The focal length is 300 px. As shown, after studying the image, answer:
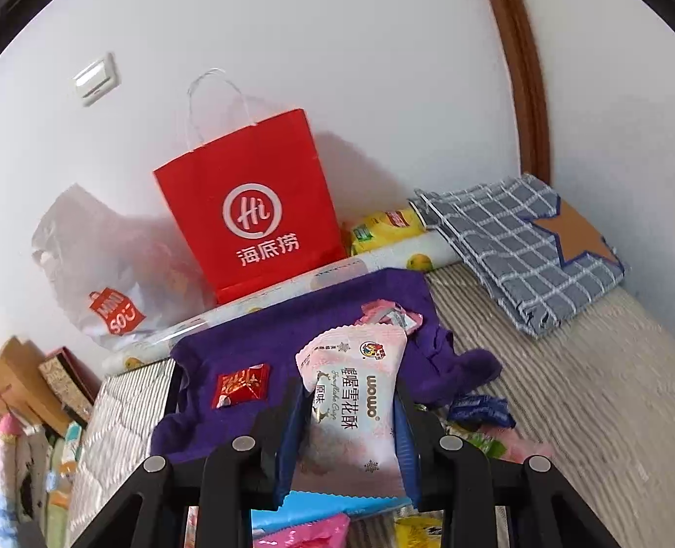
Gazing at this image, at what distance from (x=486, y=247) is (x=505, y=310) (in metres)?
0.086

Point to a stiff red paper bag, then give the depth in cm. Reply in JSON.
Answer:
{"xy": [252, 213], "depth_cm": 42.0}

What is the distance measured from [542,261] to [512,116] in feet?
1.258

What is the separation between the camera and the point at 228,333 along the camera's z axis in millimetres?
414

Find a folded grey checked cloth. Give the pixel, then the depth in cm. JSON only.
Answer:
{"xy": [512, 243], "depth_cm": 39.9}

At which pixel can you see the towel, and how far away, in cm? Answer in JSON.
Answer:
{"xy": [278, 341], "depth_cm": 40.0}

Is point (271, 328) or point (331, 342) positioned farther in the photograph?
point (271, 328)

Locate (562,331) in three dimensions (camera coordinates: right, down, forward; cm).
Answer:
(27.6, 6.2, 28.9)

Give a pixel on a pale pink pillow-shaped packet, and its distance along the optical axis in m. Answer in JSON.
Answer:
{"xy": [351, 401], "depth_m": 0.096}

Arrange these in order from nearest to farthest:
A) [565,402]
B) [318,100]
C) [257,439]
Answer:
[257,439] < [565,402] < [318,100]

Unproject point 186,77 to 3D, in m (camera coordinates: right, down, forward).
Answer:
(-0.260, -0.351, 0.393)

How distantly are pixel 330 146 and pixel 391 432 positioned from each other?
1.668 feet

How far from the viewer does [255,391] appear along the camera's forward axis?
1.044ft

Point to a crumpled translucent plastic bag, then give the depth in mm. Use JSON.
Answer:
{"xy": [96, 273], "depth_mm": 350}

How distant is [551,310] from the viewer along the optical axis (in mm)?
289

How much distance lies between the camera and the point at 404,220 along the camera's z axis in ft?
1.723

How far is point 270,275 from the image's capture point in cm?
47.3

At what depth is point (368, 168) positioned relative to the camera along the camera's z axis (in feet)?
1.781

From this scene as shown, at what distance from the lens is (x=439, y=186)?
58.1 centimetres

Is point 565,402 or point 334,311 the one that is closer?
point 565,402

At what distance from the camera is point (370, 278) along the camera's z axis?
0.420 m

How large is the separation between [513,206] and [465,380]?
354 millimetres
